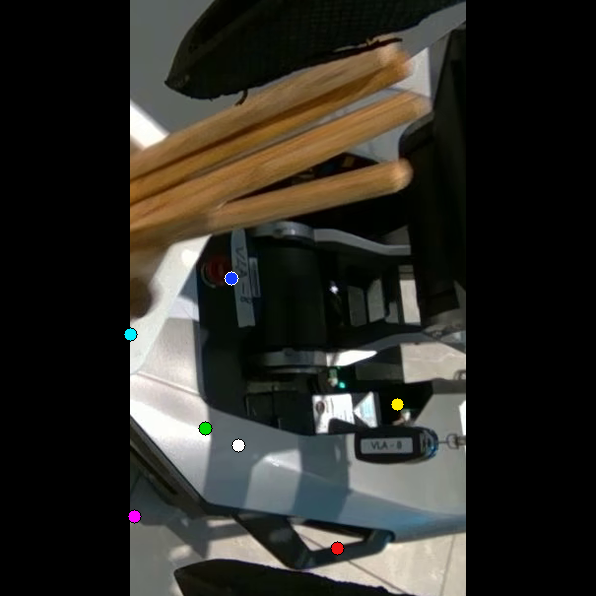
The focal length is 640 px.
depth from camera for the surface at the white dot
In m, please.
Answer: approx. 0.600m
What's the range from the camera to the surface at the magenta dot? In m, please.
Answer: approx. 0.790m
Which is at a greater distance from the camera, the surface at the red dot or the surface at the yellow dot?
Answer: the surface at the yellow dot
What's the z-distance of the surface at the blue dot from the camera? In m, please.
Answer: approx. 0.653m
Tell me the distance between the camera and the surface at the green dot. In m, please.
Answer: approx. 0.583m
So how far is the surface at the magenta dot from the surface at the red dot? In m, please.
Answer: approx. 0.275m
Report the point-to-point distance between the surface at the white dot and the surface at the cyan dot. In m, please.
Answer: approx. 0.432m
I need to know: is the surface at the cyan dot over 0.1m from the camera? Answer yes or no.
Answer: yes
